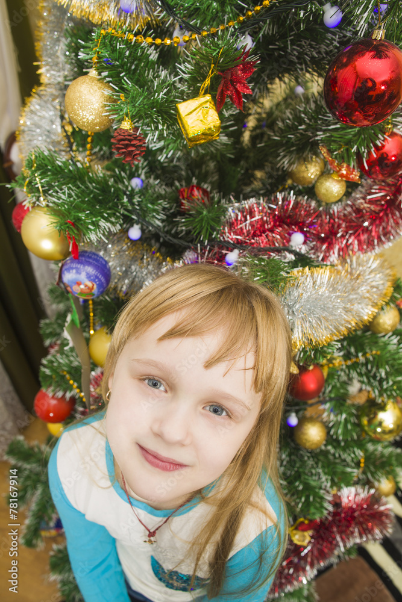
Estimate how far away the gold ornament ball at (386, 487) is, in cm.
95.2
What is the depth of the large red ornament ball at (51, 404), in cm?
88.4
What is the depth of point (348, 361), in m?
0.81
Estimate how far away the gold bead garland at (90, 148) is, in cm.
63.6
